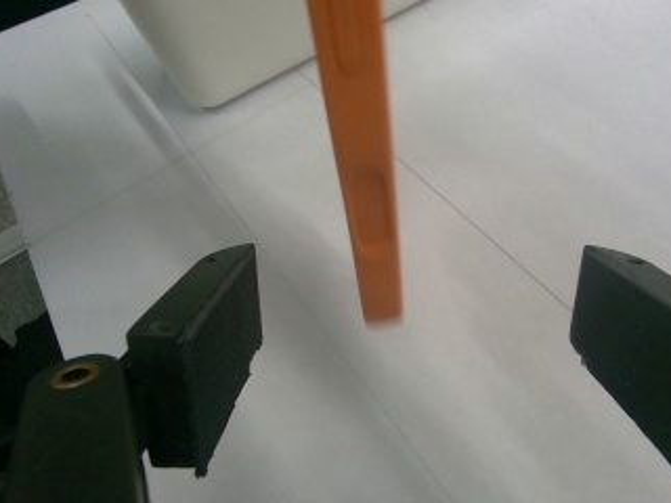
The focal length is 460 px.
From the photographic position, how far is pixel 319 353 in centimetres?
20.8

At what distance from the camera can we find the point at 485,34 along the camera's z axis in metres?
0.305

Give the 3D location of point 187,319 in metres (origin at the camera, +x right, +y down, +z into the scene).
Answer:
(-0.023, 0.011, 0.073)

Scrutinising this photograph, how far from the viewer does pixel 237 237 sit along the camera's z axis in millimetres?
252

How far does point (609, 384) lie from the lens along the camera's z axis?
8.5 cm

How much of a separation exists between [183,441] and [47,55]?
0.416 metres

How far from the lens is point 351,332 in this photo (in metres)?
0.211

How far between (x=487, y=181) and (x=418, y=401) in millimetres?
123

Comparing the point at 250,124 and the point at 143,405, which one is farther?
the point at 250,124

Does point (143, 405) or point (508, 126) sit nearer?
point (143, 405)

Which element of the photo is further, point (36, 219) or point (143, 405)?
point (36, 219)

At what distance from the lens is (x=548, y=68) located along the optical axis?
0.912 feet

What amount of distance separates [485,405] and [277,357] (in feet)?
0.307

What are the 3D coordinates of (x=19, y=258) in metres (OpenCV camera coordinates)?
(-0.723, 0.017, 1.109)

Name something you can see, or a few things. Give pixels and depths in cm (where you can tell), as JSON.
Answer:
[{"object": "bin", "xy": [235, 42], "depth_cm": 27.8}, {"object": "case", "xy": [365, 189]}]

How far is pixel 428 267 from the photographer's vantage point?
0.220 meters

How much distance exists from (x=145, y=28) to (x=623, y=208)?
0.274 meters

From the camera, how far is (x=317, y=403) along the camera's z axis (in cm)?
19.7
